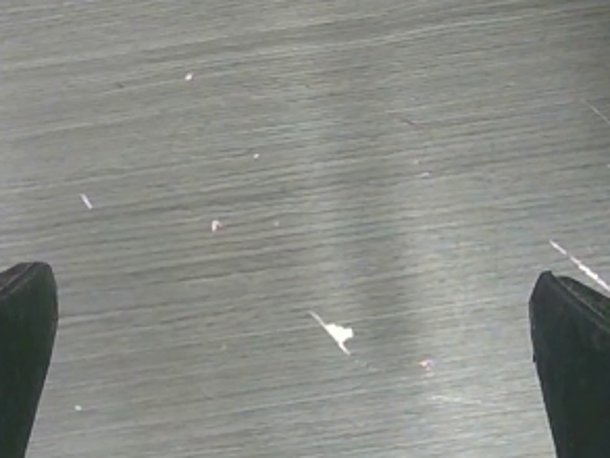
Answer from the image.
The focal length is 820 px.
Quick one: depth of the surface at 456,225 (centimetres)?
34.1 cm.
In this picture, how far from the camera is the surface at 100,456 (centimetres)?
34.4 cm.
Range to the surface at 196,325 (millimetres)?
344 mm.
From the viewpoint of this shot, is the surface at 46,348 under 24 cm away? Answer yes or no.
Yes.
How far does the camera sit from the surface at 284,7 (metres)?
0.349 m.
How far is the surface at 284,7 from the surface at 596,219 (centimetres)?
16.0 cm.
